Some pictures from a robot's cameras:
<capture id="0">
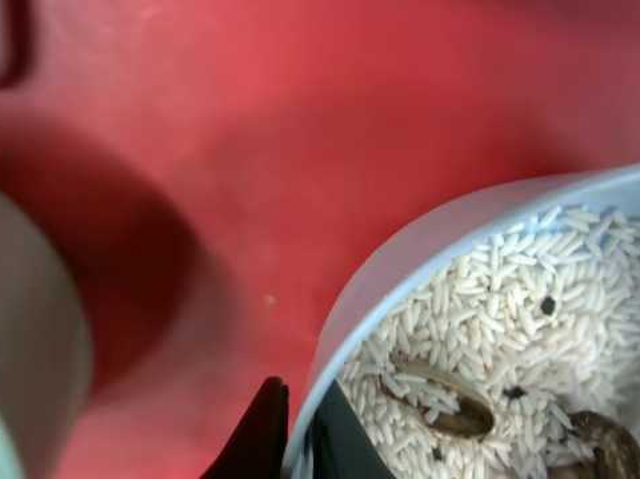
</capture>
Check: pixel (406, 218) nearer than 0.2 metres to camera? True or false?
true
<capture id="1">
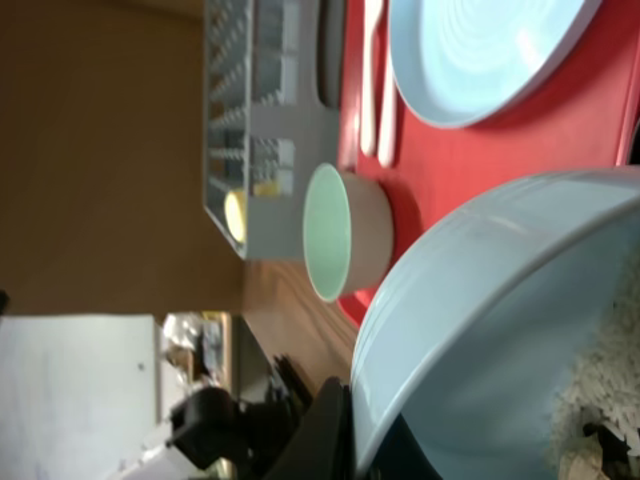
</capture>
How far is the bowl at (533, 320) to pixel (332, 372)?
~0.412 metres
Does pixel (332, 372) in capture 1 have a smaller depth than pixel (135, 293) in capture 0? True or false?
false
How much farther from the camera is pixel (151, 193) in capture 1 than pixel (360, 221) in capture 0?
0.893 metres
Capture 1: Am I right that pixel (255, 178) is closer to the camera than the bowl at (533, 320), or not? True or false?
false
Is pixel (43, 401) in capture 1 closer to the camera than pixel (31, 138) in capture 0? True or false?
false
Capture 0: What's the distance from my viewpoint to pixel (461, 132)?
~0.095 metres
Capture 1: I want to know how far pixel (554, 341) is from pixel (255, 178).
~0.370 metres
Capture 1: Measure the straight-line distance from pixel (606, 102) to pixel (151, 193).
~0.958 metres
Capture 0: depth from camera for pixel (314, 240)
~0.105 metres
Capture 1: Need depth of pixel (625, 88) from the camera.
~0.172 metres
